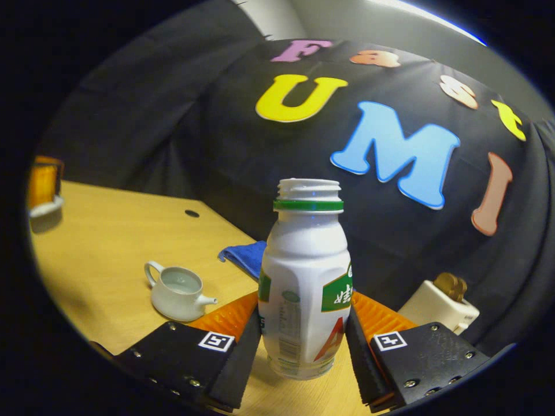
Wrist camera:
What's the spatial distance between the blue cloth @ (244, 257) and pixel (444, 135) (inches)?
27.8
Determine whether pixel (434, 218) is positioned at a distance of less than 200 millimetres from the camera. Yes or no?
No
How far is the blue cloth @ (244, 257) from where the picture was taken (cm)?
43.2
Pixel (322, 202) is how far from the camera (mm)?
87
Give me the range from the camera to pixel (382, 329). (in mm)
67
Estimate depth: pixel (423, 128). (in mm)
375
